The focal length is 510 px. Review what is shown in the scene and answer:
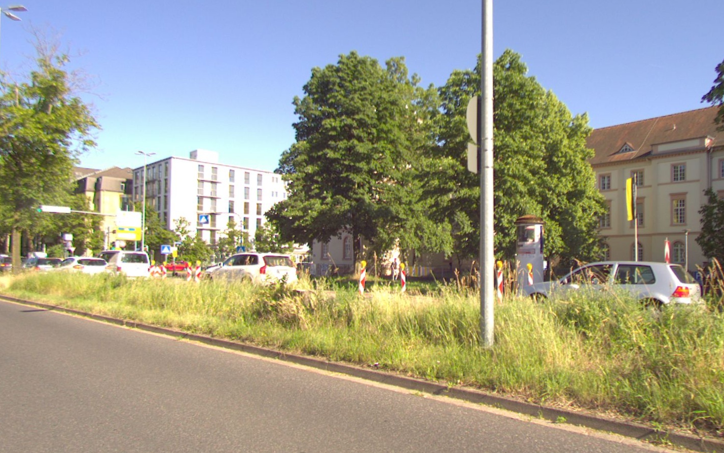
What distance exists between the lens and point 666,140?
52134mm

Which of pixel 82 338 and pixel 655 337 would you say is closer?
pixel 655 337

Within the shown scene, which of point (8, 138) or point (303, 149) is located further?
point (303, 149)

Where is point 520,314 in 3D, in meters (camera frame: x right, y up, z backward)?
(1.89, -1.01, -5.82)

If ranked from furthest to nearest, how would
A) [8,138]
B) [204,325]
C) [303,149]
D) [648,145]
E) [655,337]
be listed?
1. [648,145]
2. [303,149]
3. [8,138]
4. [204,325]
5. [655,337]

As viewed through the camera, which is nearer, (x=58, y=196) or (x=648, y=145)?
(x=58, y=196)

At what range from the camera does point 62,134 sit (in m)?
23.1

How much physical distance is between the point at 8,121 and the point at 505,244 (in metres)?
35.9

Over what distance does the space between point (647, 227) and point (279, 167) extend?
38.6 m

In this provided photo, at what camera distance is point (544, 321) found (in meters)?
5.91

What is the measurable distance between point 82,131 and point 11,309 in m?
9.36

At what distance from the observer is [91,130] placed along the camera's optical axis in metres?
23.3

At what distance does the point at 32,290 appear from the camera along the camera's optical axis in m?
18.7

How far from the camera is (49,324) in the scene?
12378 millimetres

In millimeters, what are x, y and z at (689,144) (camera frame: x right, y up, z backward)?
(32248, 7820, -47570)

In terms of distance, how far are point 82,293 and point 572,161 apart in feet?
138

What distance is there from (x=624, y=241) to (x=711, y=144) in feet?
40.2

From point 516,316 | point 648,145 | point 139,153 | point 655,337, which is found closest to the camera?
point 655,337

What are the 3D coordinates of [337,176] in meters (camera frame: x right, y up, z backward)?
(-1.69, 3.50, -37.35)

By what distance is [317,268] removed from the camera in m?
48.7

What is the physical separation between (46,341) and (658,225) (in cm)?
5366

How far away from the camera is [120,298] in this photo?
45.4 feet

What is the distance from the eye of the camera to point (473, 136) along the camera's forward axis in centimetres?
607
